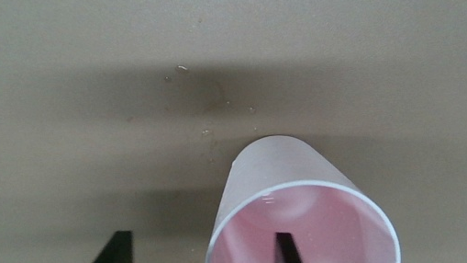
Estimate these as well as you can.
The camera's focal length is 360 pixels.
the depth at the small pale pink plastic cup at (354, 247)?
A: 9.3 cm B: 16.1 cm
B
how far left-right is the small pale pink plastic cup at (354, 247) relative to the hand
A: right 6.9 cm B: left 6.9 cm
A
